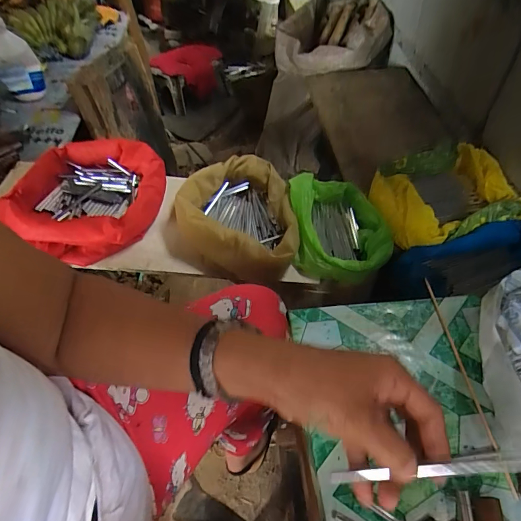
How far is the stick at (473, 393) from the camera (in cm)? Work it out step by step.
Endpoints: (424, 280), (518, 500)
Physical size: about 25.9 cm
Size in pixels = sqrt((518 - 424)^2 + (500 - 280)^2) = 239 px
Focal length: about 380 px
Distance from the camera = focal length * physical size / size in pixels = 380 * 25.9 / 239 = 41.2 cm
